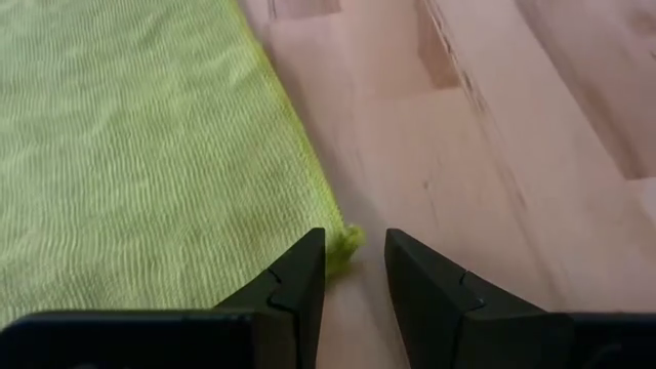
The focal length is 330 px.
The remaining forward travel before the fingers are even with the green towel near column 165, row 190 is 3.2 centimeters.
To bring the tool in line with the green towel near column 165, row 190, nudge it left.
